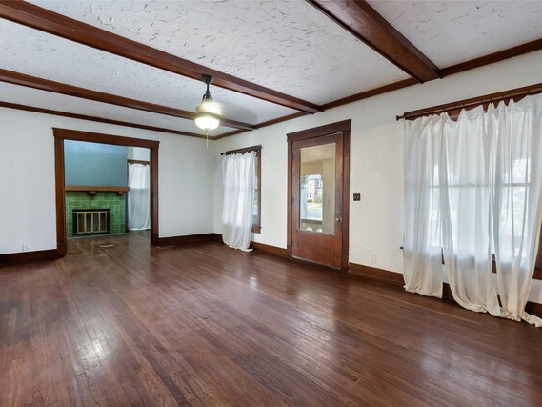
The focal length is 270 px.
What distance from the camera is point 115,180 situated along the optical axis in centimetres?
826

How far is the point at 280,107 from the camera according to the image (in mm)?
4654

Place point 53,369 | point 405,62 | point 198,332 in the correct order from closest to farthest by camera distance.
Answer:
point 53,369, point 198,332, point 405,62

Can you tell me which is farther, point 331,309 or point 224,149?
point 224,149

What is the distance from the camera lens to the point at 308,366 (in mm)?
1958

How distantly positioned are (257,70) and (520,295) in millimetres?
3627

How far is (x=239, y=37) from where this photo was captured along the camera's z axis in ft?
8.54

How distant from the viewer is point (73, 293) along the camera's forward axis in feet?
10.9

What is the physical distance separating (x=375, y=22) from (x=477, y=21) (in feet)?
3.04

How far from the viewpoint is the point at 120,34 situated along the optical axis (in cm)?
257

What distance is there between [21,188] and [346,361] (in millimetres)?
5838

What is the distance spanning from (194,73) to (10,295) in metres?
3.42

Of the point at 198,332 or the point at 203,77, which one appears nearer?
the point at 198,332

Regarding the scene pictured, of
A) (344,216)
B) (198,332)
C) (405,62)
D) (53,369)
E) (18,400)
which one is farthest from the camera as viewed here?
(344,216)

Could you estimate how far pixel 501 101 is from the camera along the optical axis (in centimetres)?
280

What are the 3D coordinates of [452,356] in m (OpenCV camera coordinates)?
(1.40, 1.17, 2.10)

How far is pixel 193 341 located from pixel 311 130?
379 centimetres

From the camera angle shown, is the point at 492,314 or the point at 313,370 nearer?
the point at 313,370

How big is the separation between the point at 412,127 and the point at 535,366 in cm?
261

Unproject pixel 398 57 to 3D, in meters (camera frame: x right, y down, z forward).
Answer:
(1.31, -1.50, 2.81)

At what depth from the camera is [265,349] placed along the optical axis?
85.6 inches

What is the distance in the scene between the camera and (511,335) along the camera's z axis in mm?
2396

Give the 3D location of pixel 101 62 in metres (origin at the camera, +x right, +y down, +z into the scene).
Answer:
(-1.93, -1.60, 3.09)
